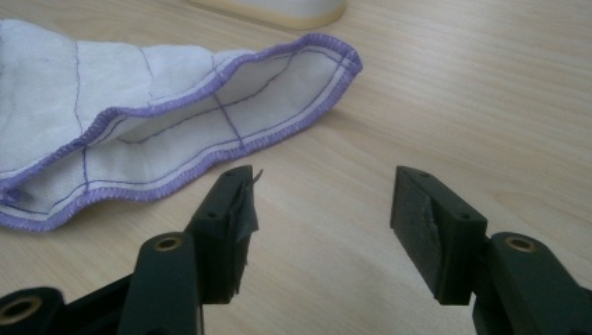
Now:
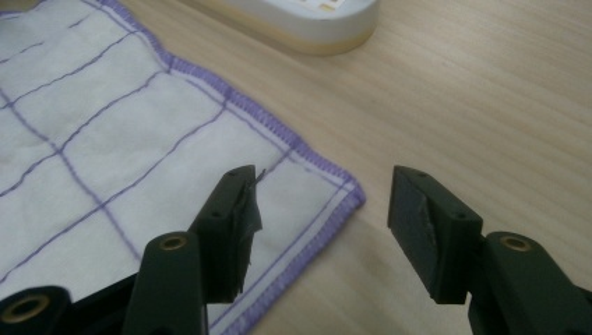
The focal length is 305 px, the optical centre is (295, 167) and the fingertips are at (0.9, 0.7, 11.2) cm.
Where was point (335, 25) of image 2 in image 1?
[314, 1]
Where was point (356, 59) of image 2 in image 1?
[337, 29]
